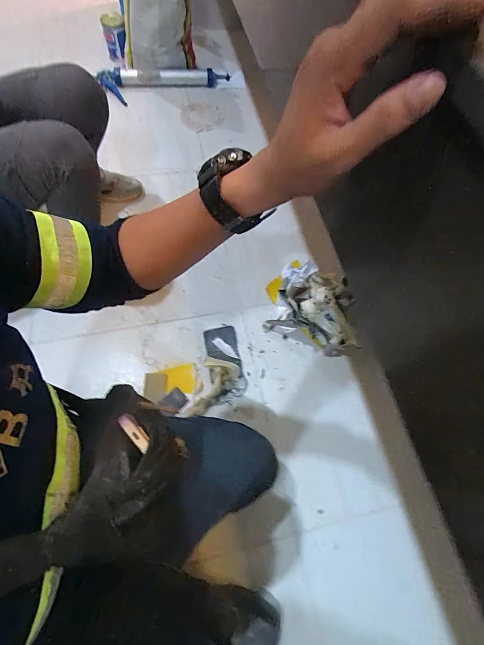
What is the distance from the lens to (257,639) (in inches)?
24.53

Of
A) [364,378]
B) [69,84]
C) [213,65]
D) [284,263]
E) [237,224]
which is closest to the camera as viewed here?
[237,224]

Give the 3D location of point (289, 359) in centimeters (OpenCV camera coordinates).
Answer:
(13.9, 10.9, 94.4)

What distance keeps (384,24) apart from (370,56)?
17 millimetres

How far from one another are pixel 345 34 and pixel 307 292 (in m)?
0.74

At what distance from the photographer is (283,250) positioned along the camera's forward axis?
108.5 centimetres

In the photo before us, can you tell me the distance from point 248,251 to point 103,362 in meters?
0.56

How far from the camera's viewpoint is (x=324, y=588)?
2.379 feet

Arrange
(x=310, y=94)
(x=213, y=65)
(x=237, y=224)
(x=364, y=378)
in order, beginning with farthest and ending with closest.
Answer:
(x=213, y=65) → (x=364, y=378) → (x=237, y=224) → (x=310, y=94)

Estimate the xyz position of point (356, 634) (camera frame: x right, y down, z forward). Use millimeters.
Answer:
(244, 667, 691)

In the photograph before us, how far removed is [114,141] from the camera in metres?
1.15

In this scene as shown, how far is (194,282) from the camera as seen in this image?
102.9 cm

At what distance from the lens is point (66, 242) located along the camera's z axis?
1.021 ft

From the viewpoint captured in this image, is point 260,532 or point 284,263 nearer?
point 260,532

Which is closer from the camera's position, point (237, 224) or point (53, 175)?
point (237, 224)

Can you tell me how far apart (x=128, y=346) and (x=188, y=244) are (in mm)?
650

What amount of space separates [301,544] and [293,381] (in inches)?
15.28

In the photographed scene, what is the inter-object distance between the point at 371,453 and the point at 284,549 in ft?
1.04

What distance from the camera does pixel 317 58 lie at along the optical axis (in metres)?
0.18

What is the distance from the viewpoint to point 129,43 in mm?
1261

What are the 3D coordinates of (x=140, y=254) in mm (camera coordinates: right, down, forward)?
(-112, -75, 358)

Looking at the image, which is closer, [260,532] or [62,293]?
[62,293]

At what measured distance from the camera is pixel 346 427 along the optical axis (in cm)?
86.4
